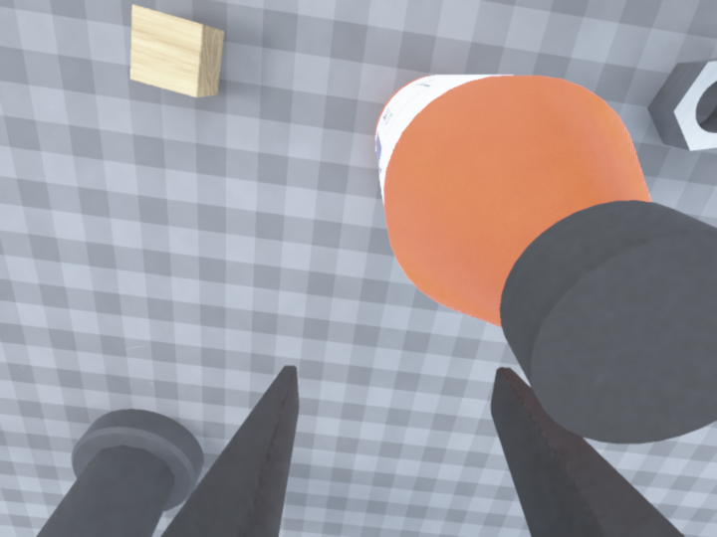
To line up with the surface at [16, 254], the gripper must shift left.
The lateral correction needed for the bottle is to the right.
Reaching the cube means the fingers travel eighty-nine millimetres left, eighty-nine millimetres up and one hundred seven millimetres forward.
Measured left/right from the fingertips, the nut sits one hundred thirty-eight millimetres right.
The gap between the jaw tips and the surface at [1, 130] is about two hundred forty-nine millimetres.
